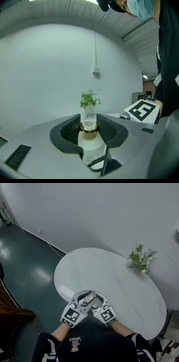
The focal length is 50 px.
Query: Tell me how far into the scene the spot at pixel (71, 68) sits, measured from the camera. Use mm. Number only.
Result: 572
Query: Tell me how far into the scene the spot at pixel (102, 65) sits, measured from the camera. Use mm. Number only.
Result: 748
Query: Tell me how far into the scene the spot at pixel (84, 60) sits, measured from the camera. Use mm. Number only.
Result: 640
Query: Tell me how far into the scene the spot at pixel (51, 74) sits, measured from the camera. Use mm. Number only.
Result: 486
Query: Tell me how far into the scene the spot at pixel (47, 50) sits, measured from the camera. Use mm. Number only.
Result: 457
